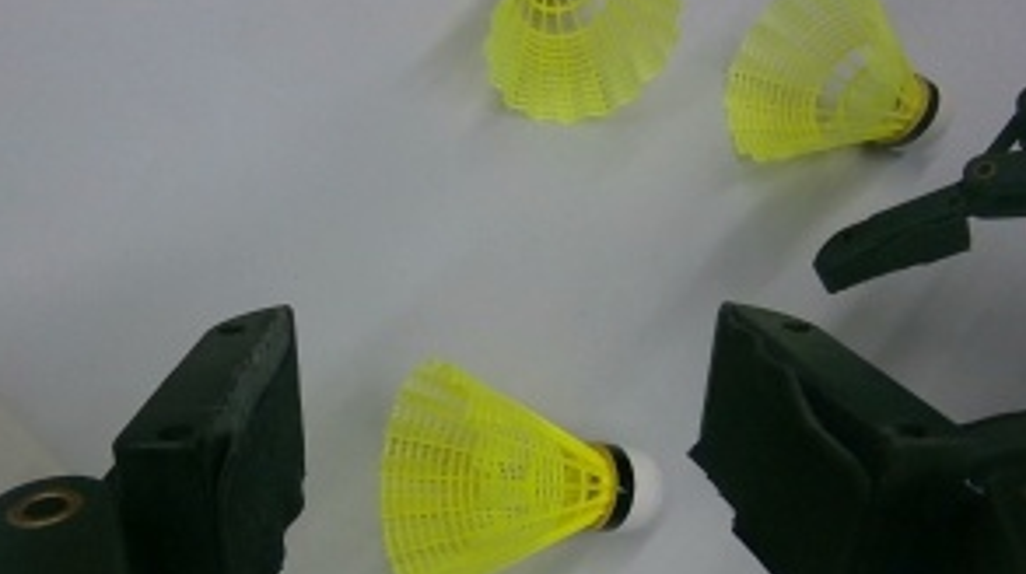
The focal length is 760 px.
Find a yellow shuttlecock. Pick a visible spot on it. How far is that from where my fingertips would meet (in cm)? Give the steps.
Where the fingertips would meet: at (519, 405), depth ≈ 11.2 cm
Yellow shuttlecock: at (583, 33), depth ≈ 28.4 cm
Ahead = object depth - fingertip depth = 28.4 - 11.2 = 17.2 cm
Right of the fingertips ≈ 3.9 cm
Down from the fingertips ≈ -13.7 cm
Straight-line distance = √(ahead² + right² + down²) = √(17.2² + 3.9² + (-13.7)²) = 22.3 cm
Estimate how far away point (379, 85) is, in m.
0.274
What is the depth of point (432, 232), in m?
0.261
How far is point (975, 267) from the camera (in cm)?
29.7
